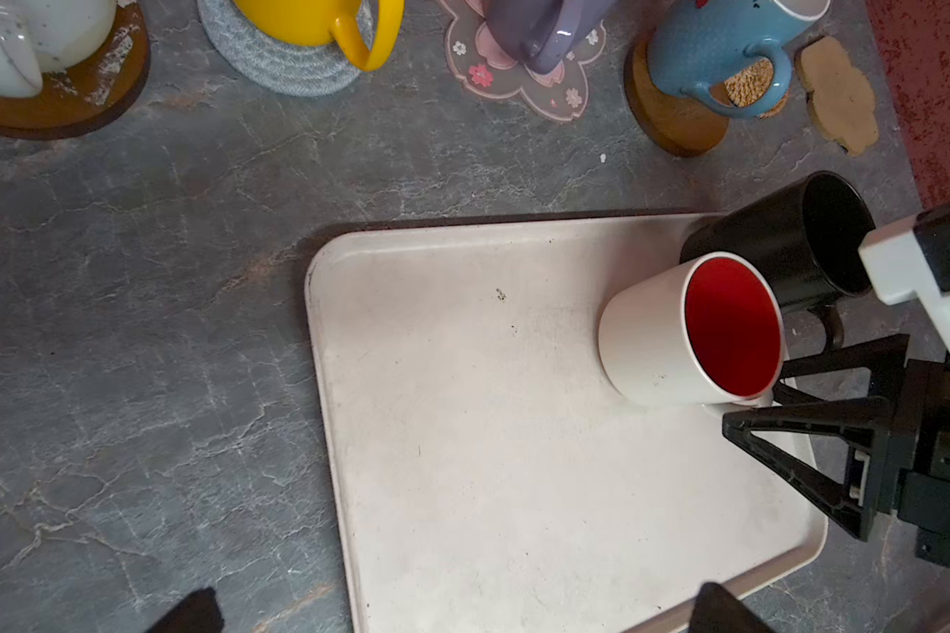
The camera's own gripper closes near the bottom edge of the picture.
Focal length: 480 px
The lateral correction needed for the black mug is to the right.
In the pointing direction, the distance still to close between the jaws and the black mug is 0.24 m.
